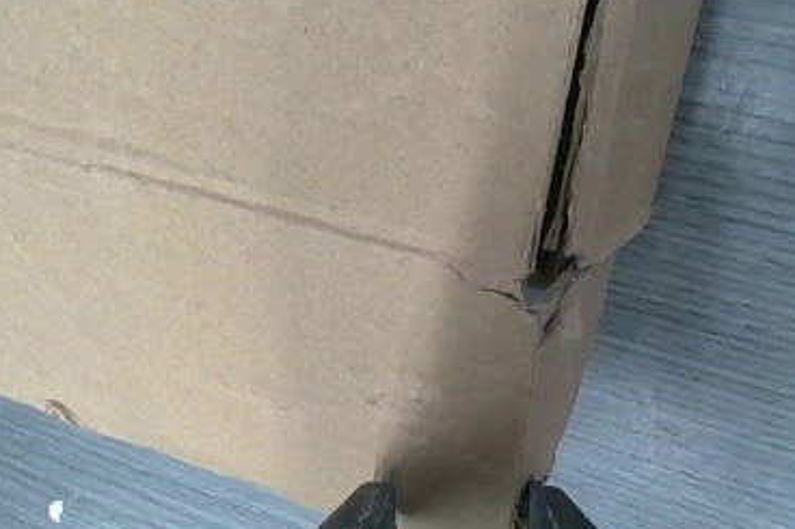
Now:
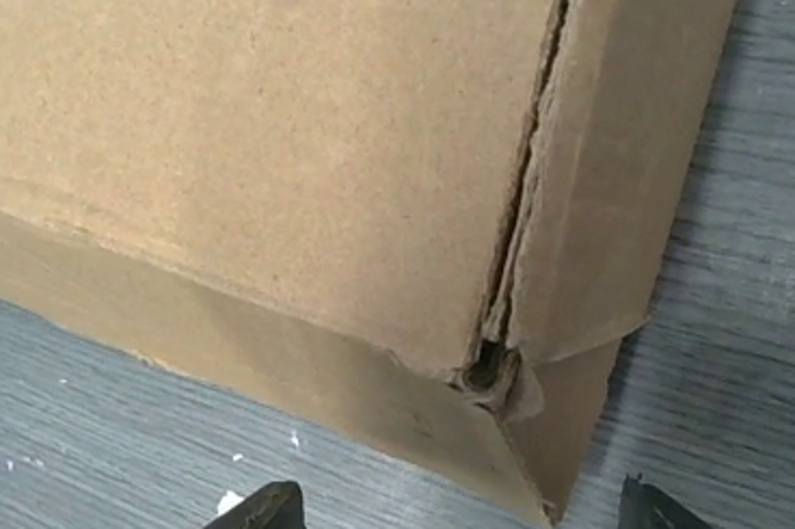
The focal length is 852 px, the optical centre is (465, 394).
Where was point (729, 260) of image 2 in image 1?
[732, 138]
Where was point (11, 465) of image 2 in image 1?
hidden
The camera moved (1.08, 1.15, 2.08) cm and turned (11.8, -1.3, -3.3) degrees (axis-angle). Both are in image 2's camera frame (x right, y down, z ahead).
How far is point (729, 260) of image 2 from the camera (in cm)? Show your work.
In image 1: (732, 138)
Lens distortion: small
Without the rotation = (732, 138) rotated by (-11.8, 1.3, 3.3) degrees = (752, 335)
Disparity in y = 335 - 260 = 75 px
Pixels from centre = 335 - 394 = -59 px
Depth = (focal length * move down - pixels from centre * move ahead) / disparity = (852 * 1.15 - (-59) * 2.08) / 75 = (979.8 - (-122.72)) / 75 = 1102.52 / 75 = 14.7 cm
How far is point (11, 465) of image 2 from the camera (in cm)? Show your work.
In image 1: hidden, so can't triangulate
Depth by eye ~ 24.3 cm
